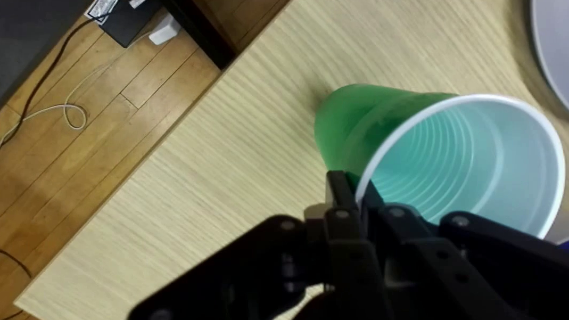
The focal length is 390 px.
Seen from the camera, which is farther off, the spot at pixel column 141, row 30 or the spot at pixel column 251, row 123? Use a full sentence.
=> Of the spot at pixel column 141, row 30 and the spot at pixel column 251, row 123, the camera is farther from the spot at pixel column 141, row 30.
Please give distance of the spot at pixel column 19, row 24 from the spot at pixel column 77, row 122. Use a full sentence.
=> From the spot at pixel column 19, row 24 to the spot at pixel column 77, row 122 it is 0.833 m.
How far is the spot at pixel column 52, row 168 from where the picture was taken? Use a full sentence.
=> The spot at pixel column 52, row 168 sits 0.967 m from the camera.
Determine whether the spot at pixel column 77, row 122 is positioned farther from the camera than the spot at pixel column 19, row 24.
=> Yes.
